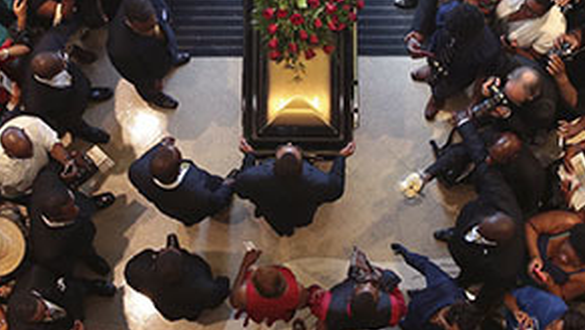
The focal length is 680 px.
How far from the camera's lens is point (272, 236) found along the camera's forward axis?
539 centimetres

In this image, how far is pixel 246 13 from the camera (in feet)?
17.2

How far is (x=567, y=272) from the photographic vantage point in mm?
4192

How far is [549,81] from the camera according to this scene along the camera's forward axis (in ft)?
14.4

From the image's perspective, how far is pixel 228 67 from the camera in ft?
19.1

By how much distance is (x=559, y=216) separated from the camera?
4.33m

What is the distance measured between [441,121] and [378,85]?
0.61 meters

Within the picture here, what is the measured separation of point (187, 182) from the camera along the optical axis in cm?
440

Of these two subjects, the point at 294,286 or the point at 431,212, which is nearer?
the point at 294,286

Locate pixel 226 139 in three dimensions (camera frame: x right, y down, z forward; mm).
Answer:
(-559, -217, 5633)

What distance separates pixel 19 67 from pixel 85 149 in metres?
1.00

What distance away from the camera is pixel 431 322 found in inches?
165

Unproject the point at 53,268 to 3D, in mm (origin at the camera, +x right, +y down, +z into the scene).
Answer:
(-1559, 667, 4396)

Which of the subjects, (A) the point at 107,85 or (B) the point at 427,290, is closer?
(B) the point at 427,290

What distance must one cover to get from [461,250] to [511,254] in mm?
318

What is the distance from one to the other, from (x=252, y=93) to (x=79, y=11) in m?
1.69

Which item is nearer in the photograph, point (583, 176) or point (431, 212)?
point (583, 176)

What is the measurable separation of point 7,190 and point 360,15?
10.8 ft

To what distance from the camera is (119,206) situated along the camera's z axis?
5439 mm

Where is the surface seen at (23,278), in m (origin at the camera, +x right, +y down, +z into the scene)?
(-1.71, 0.71, 4.29)

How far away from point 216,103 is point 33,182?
1.78 meters
